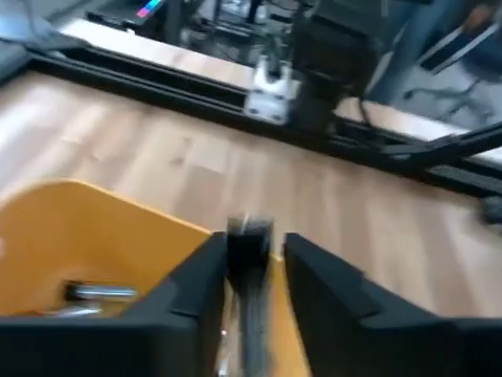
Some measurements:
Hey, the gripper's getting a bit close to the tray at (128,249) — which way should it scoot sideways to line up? left
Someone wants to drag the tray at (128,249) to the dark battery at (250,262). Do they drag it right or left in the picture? right
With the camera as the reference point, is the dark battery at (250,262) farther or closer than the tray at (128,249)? closer
